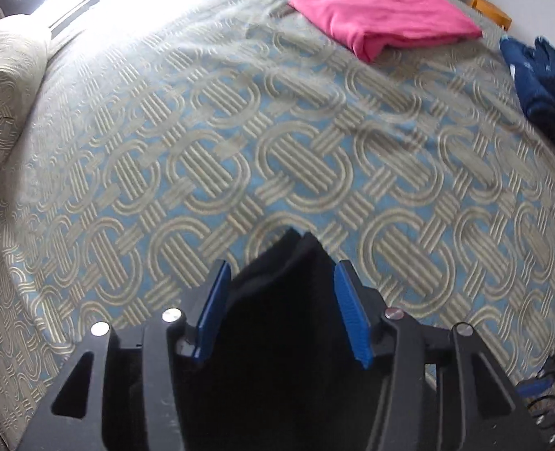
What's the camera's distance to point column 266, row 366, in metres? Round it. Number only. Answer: 0.15
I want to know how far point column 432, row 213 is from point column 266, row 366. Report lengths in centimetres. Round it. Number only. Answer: 17
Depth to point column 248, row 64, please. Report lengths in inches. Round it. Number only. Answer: 9
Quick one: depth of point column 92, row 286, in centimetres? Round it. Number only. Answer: 18
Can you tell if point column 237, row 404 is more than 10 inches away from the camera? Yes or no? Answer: No
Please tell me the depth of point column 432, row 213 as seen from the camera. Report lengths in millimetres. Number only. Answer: 170
